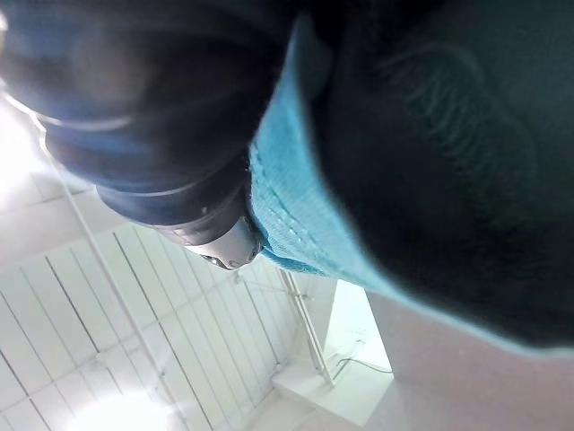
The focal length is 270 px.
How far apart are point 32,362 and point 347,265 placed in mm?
2184

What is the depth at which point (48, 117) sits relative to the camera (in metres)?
0.064

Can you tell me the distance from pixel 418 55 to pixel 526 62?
1.35 inches

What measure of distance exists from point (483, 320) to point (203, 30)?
0.246ft

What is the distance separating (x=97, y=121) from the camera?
0.063m

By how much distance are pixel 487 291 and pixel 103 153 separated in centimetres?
11.7

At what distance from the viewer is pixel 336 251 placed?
6.1 centimetres

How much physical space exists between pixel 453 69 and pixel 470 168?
18 mm

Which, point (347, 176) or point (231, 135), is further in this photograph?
point (231, 135)

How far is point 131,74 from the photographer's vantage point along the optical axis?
2.21 inches

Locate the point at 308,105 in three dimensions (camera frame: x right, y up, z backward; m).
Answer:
(0.005, 0.020, -0.045)

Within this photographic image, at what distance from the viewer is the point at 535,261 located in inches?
1.96

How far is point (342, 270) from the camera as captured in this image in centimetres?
6.9

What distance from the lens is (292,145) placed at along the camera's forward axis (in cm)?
5.1

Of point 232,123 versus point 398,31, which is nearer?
point 398,31

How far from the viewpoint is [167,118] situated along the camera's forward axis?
6.3 centimetres

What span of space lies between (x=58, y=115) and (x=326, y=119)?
0.201 feet

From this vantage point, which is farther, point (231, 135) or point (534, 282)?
point (231, 135)

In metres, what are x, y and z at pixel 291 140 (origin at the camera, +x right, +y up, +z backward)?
(0.002, 0.016, -0.051)

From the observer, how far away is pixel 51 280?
161.2 centimetres

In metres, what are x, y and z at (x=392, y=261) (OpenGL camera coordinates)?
(0.021, -0.007, -0.050)
